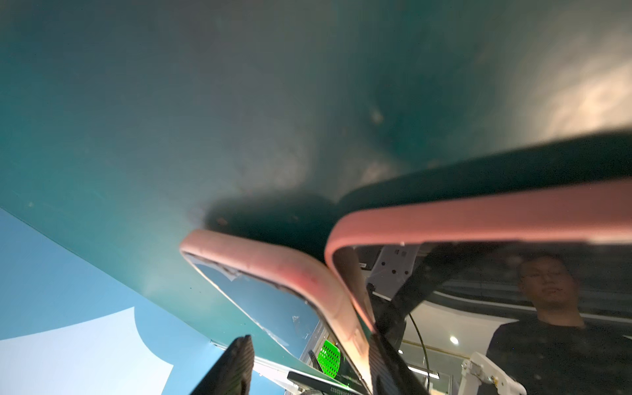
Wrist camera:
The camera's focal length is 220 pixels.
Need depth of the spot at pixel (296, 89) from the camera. around 1.8 in
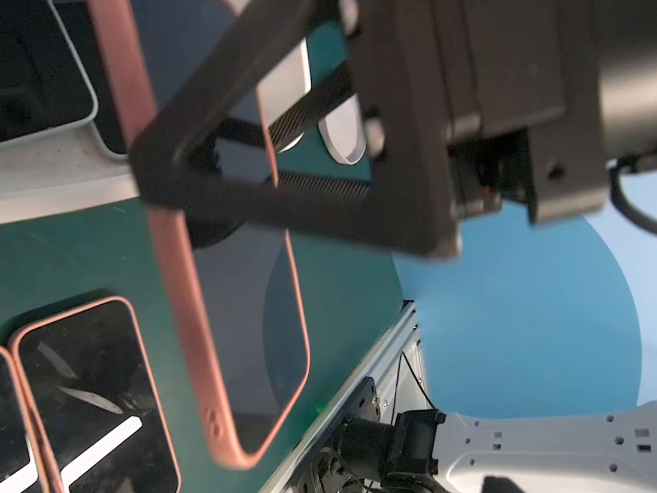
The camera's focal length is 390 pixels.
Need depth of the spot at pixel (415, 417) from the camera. around 16.9 in
